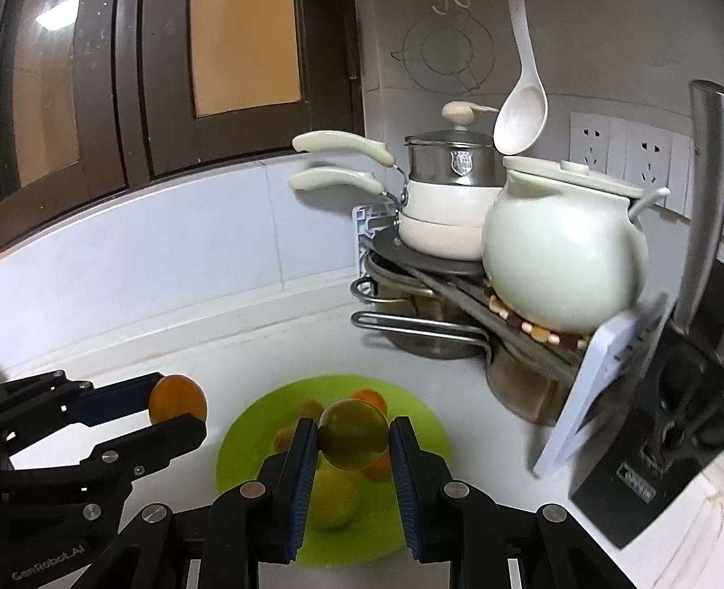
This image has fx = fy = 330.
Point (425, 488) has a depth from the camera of 7 cm.
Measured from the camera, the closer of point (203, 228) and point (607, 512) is point (607, 512).
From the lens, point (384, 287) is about 42 cm away.
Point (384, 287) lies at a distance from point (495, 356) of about 16 cm.
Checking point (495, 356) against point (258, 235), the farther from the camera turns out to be point (258, 235).
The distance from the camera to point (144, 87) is 36 cm.
